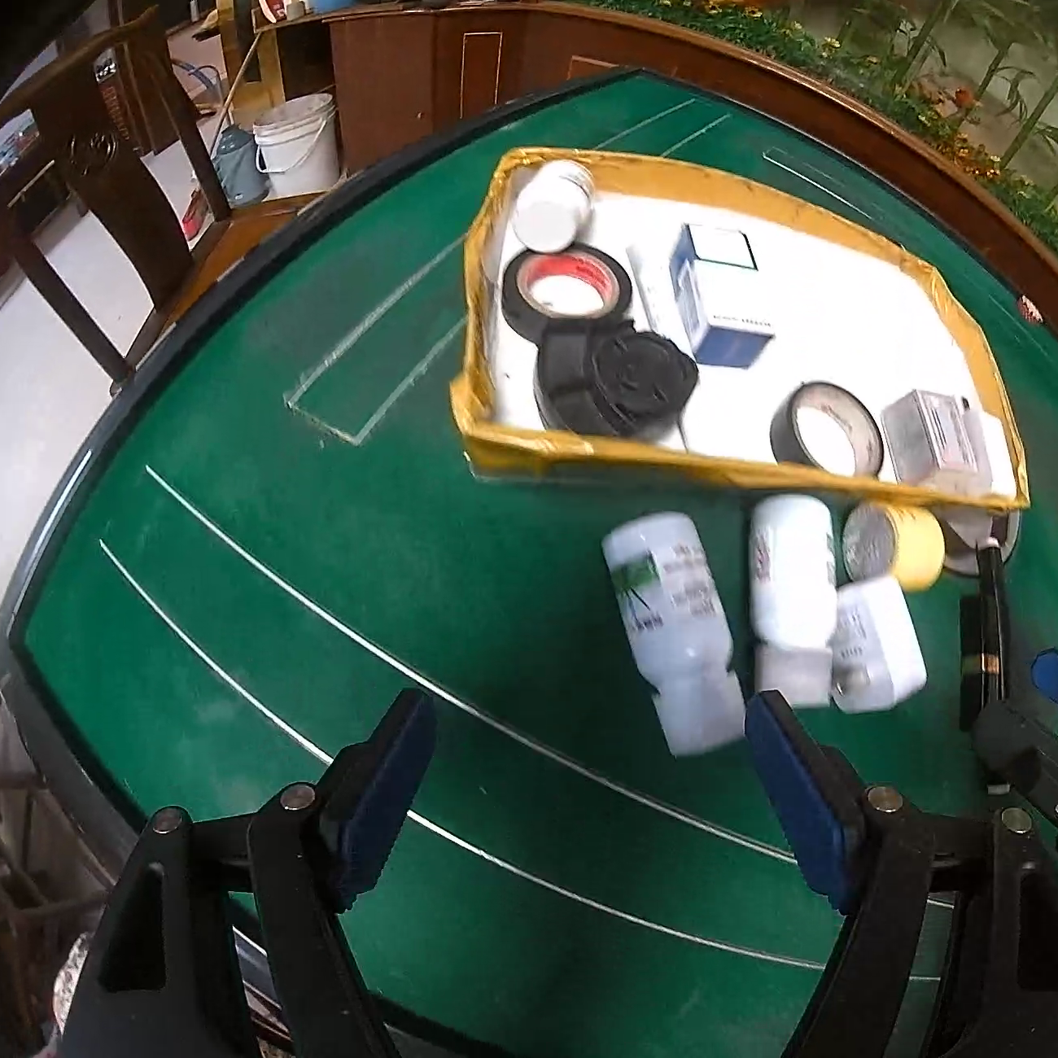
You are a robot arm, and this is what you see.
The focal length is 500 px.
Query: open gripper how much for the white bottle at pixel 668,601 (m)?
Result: Something like 0.033 m.
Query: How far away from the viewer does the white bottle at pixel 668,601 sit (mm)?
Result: That's 159 mm.
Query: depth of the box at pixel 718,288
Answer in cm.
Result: It's 19.6 cm away.
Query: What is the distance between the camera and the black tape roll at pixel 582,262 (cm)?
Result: Somewhere near 21.1 cm.
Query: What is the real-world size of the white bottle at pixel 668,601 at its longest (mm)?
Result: About 80 mm, I think.
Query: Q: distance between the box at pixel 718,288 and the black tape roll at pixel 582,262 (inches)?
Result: Straight line: 2.6 in.
